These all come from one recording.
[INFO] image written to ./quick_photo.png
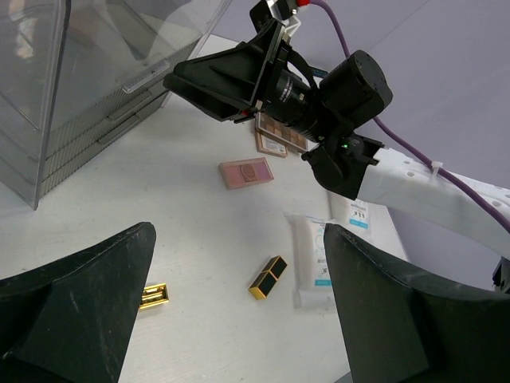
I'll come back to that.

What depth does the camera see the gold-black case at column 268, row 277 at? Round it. Approx. 0.48 m.
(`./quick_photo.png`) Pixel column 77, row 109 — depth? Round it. Approx. 0.26 m.
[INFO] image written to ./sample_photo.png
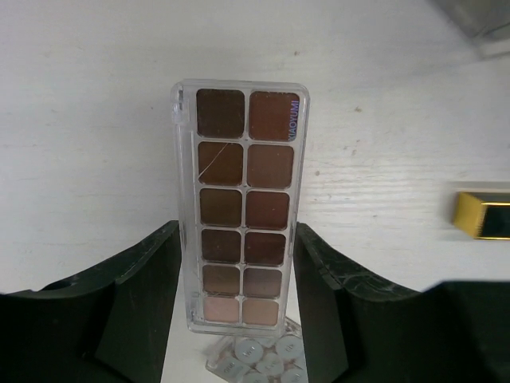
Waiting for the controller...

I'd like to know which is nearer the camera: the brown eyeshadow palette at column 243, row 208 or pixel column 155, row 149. The brown eyeshadow palette at column 243, row 208.
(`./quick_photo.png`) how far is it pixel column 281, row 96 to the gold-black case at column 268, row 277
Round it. Approx. 0.27 m.
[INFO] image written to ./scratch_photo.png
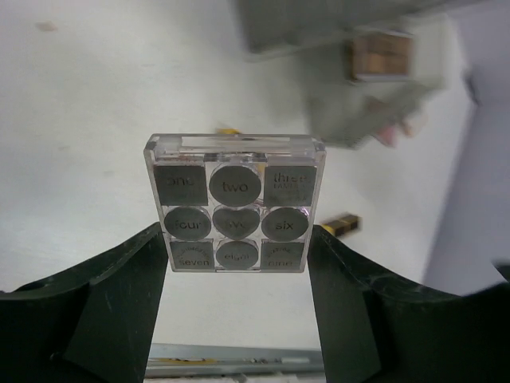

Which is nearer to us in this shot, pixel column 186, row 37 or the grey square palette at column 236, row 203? The grey square palette at column 236, row 203.
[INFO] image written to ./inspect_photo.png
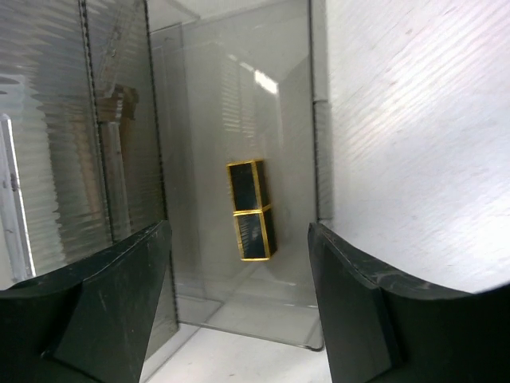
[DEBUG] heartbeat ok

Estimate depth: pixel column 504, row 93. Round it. Approx. 0.18 m.
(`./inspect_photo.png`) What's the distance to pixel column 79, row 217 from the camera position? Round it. Approx. 0.16 m.
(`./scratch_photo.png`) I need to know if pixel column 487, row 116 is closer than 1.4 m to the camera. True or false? True.
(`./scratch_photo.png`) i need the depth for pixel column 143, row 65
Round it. Approx. 0.24 m.
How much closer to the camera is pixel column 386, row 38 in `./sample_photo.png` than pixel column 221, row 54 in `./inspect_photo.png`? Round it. 0.08 m.
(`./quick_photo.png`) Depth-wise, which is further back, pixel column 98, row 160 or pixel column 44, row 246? Pixel column 98, row 160.
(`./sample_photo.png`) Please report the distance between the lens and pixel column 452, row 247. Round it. Approx. 0.20 m.
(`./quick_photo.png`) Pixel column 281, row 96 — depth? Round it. Approx. 0.35 m.
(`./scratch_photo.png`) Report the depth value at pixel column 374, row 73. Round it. Approx. 0.31 m.
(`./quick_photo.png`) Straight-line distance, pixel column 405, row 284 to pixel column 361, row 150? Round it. Approx. 0.32 m.
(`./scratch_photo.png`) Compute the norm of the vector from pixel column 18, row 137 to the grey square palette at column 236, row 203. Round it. Approx. 0.18 m.
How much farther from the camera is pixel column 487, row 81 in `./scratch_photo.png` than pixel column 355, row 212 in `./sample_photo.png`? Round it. 0.57 m.
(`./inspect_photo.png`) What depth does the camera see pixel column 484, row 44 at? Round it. Approx. 0.18 m.
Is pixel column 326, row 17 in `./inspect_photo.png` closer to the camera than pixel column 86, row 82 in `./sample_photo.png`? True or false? False.
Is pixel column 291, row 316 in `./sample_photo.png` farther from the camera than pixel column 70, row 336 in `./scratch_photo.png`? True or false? True.
